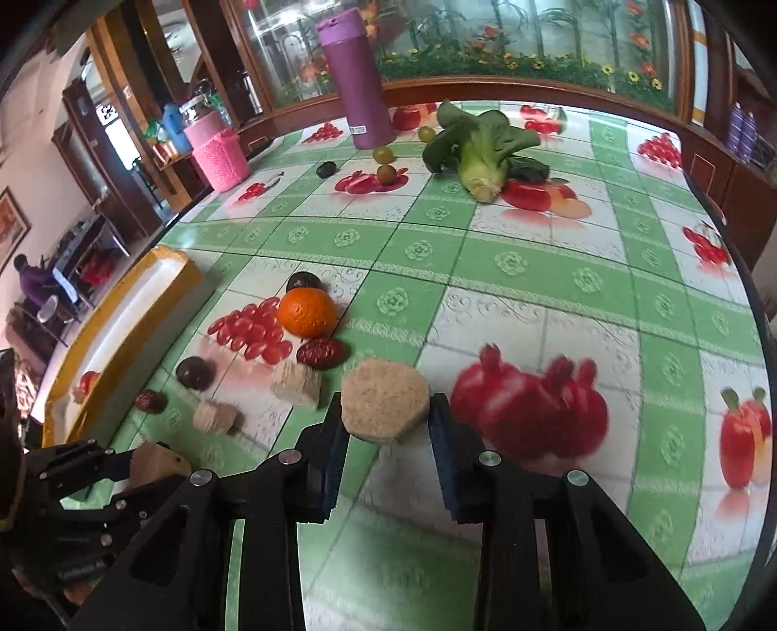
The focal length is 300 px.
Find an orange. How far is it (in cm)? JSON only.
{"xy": [306, 309], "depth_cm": 16.5}
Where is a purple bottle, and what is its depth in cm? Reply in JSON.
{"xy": [365, 108], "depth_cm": 32.8}
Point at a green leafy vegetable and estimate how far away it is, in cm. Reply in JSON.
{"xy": [481, 145], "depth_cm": 22.5}
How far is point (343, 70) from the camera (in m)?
0.282
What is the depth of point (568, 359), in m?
0.143
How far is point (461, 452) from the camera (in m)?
0.081
